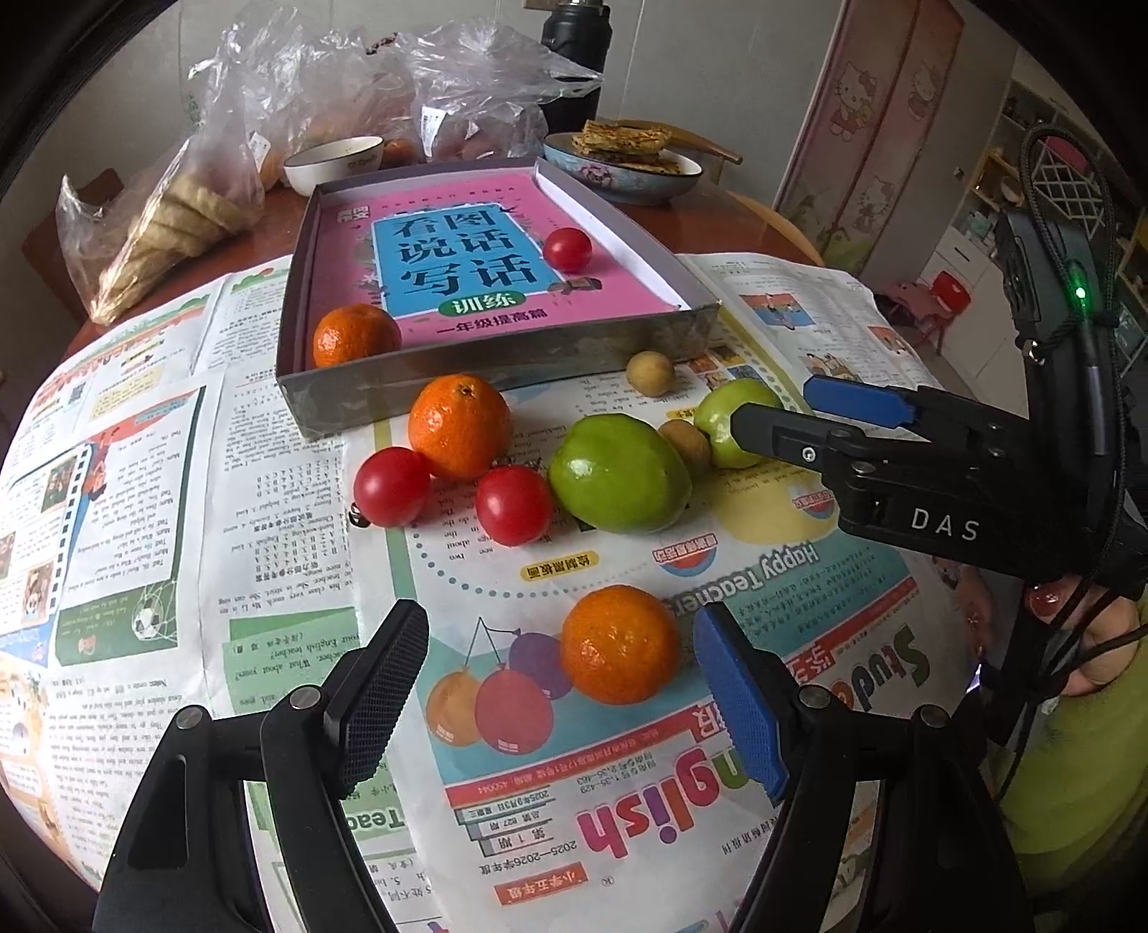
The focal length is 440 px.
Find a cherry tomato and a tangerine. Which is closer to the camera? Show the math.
Cherry tomato: at (511, 500), depth: about 15.4 cm
Tangerine: at (619, 633), depth: about 12.5 cm
Comparison: 12.5 < 15.4
Answer: tangerine
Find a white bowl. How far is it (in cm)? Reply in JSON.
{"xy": [336, 160], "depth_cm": 29.9}
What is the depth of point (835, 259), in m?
1.655
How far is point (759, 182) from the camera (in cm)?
122.9
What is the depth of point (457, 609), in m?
0.152
